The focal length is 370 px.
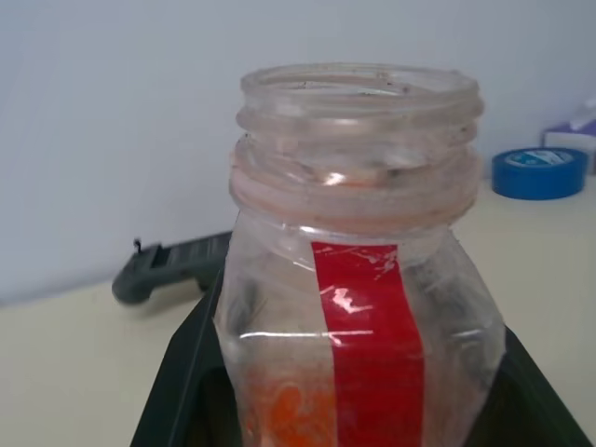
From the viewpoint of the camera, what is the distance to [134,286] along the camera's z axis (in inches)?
16.43

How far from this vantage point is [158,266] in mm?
440

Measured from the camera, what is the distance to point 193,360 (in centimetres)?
6.2

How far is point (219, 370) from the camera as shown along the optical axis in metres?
0.062

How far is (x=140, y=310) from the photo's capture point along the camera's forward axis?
1.489 ft

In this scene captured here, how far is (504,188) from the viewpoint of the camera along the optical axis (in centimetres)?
52.7

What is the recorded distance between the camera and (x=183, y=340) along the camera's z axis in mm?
67

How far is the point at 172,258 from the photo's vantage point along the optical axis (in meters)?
0.456
